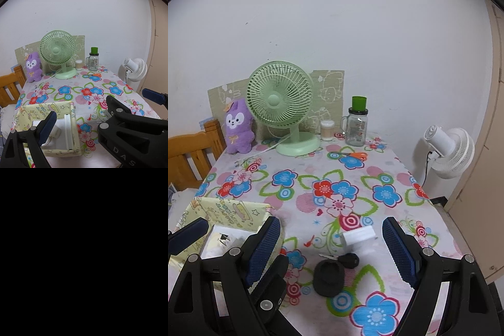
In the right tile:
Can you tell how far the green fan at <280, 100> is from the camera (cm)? 39.0 cm.
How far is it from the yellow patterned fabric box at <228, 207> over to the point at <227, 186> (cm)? 21.1 cm.
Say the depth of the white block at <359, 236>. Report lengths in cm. 25.4 cm.
